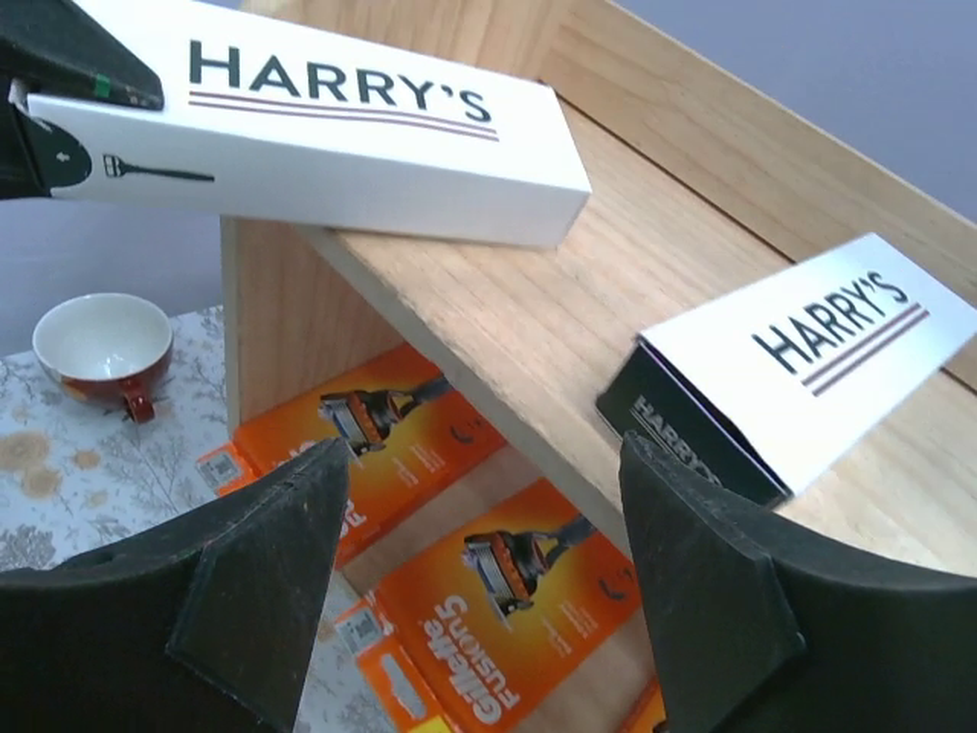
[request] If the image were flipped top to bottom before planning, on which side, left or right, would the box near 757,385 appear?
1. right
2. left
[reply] 1. right
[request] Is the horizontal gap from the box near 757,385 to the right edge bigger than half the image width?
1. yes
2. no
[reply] 2. no
